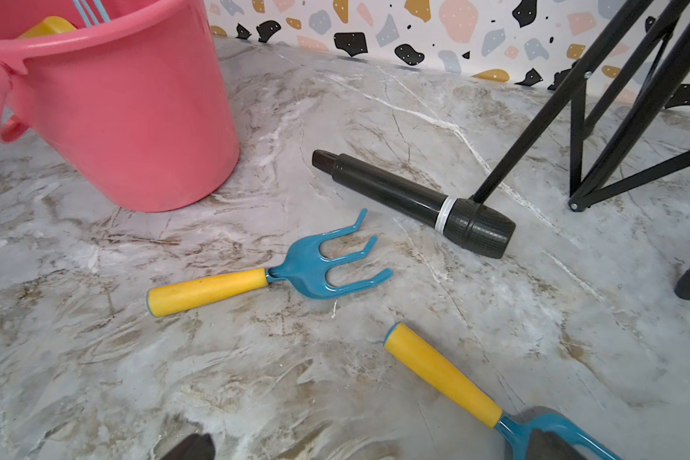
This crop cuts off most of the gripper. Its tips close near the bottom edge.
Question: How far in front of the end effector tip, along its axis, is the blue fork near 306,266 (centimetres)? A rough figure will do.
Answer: About 23 cm

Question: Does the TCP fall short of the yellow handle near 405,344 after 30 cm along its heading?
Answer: No

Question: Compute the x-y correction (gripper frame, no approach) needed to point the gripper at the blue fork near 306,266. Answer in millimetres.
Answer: 68 mm to the left, then 63 mm down

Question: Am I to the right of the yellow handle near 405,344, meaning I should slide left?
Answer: No

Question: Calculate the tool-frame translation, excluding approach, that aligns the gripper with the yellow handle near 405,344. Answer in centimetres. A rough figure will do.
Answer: 2 cm to the right, then 9 cm down

